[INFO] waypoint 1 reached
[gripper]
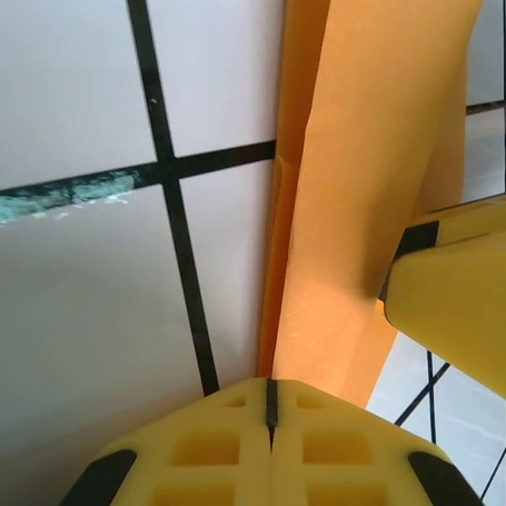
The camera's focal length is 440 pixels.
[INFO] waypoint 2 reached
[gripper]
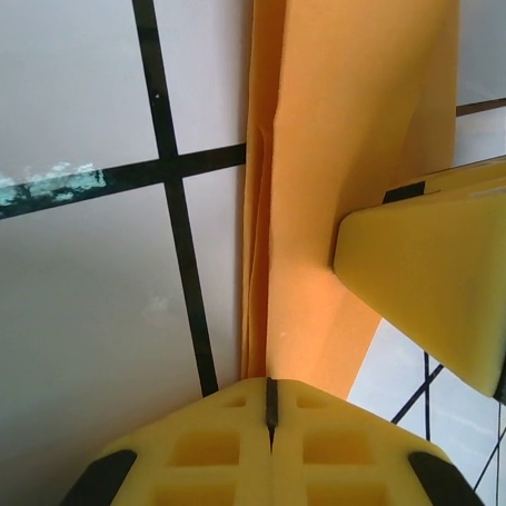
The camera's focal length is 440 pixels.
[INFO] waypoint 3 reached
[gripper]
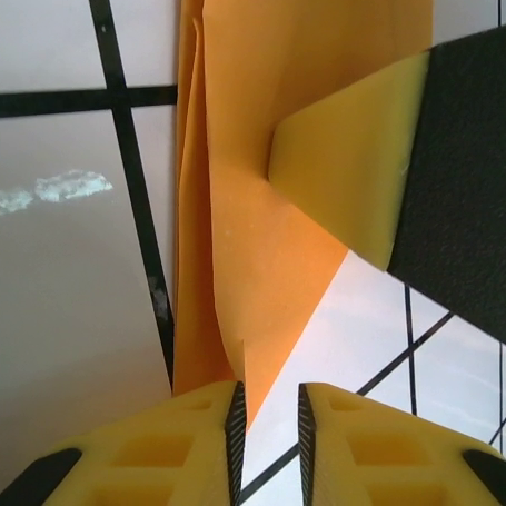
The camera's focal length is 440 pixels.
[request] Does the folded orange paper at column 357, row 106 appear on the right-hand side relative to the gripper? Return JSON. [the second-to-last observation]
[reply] {"value": true}
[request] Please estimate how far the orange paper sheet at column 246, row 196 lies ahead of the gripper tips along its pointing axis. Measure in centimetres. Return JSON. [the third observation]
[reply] {"value_cm": 2.8}
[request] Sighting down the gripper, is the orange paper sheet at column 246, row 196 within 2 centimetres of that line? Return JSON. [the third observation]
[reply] {"value": false}
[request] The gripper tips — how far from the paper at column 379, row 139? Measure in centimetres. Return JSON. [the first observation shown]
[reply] {"value_cm": 6.4}
